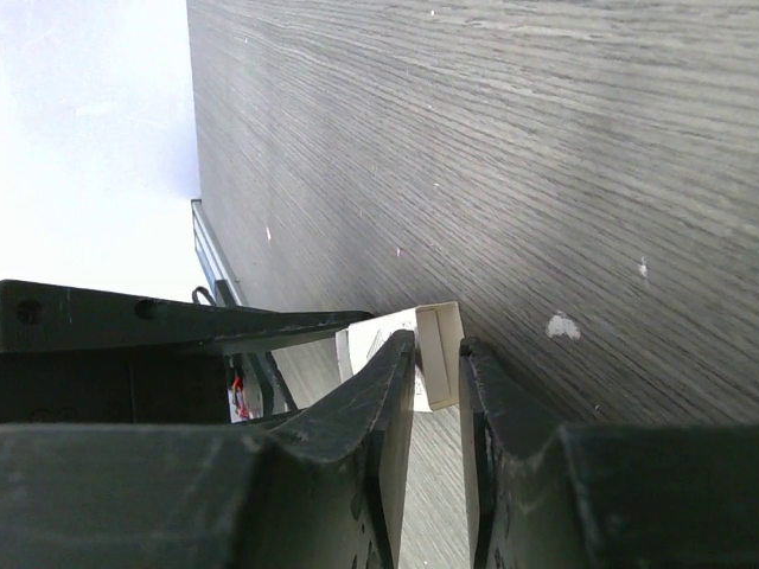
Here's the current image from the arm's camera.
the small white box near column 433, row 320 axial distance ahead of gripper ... 0.7 cm
